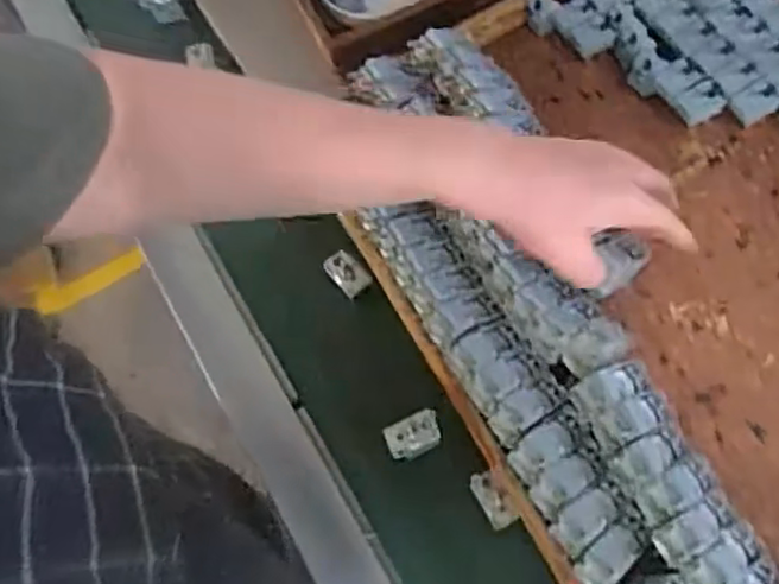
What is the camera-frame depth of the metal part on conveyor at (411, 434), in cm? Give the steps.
Edges: (387, 449), (439, 423)
Real size across the line of sight ≈ 4.5 cm
Size in the image = √((439 − 387)² + (449 − 423)²) = 58 px
Focal length ≈ 780 px
Depth = focal length × real size ÷ size in the image = 780 × 4.5 ÷ 58 = 60.5 cm
